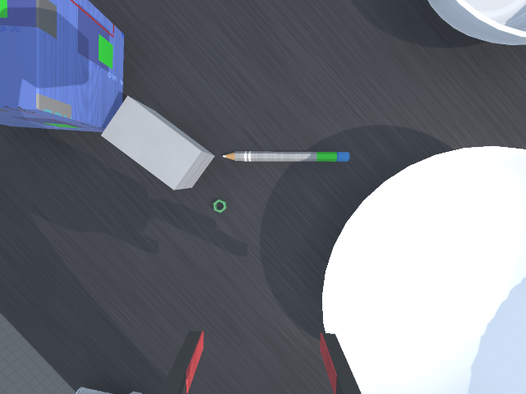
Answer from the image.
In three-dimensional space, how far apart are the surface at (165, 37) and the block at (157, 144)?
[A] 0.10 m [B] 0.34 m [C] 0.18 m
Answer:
A
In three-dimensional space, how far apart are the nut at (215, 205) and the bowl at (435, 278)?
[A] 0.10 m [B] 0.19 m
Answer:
B
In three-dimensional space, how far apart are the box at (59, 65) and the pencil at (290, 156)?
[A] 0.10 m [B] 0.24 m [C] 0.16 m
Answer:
C
